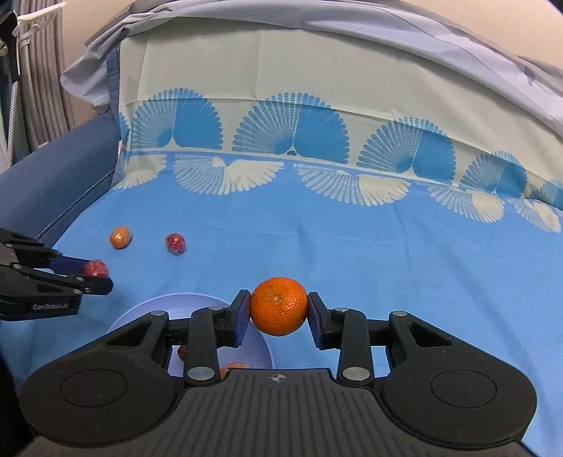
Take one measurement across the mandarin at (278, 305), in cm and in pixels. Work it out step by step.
Actual span: about 3.3 cm
Edge pixels: (278, 277), (278, 336)
Span in the image = 336 - 277 = 59 px
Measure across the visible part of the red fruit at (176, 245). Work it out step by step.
Actual span: about 3.4 cm
Edge pixels: (172, 233), (179, 254)
Span in the image = sqrt((179 - 172)^2 + (254 - 233)^2) = 22 px
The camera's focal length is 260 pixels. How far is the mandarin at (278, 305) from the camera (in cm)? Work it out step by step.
Distance from the camera = focal length * actual span / span in the image = 260 * 3.3 / 59 = 14.5 cm
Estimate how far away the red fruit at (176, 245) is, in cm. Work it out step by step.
Distance from the camera = focal length * actual span / span in the image = 260 * 3.4 / 22 = 40.2 cm
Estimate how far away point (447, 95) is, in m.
0.486
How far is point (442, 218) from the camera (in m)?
0.474
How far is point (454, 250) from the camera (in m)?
0.398
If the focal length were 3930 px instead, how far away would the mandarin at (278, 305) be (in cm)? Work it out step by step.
Distance from the camera = focal length * actual span / span in the image = 3930 * 3.3 / 59 = 219.8 cm
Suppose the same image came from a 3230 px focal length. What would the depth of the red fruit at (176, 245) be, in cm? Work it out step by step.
Distance from the camera = focal length * actual span / span in the image = 3230 * 3.4 / 22 = 499.2 cm
